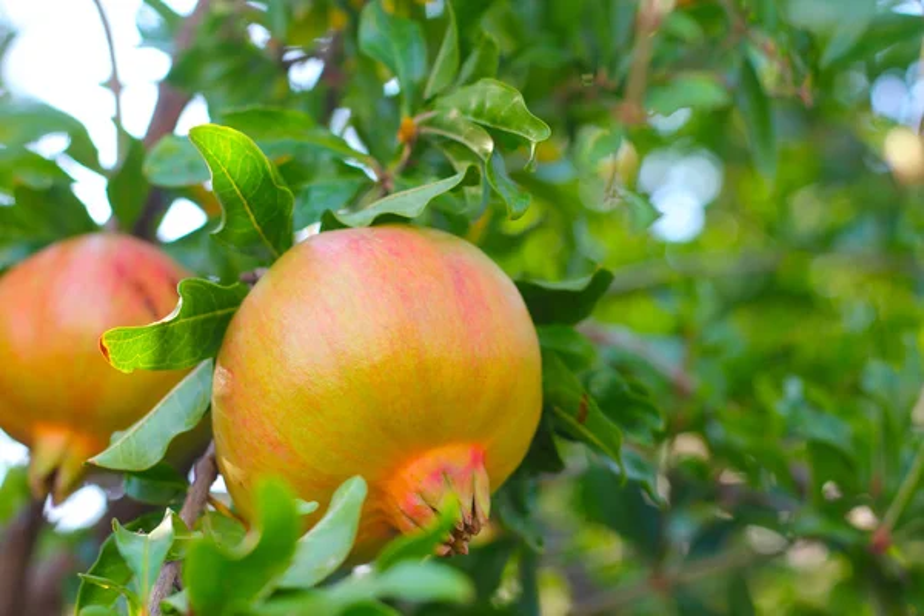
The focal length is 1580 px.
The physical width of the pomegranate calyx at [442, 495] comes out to 0.027 metres.
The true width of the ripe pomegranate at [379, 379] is 0.083 metres.
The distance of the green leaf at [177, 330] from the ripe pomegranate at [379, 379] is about 0.064 metres.
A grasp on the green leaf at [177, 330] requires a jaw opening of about 0.021 metres.
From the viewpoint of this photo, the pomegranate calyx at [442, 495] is 0.404 metres away.
